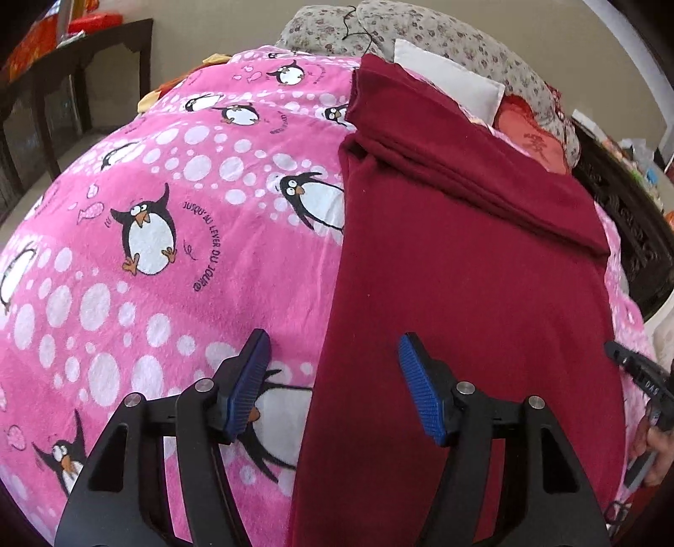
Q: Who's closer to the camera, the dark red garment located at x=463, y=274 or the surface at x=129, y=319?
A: The surface at x=129, y=319
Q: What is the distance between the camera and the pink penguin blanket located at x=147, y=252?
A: 4.3 inches
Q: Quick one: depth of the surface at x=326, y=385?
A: 4.2 inches
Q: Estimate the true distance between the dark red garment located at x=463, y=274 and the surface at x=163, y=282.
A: 6.9 inches
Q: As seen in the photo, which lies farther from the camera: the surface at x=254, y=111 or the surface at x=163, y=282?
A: The surface at x=254, y=111
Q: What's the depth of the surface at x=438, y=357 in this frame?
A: 4.9 inches
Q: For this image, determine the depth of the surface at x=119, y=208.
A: 4.3 inches
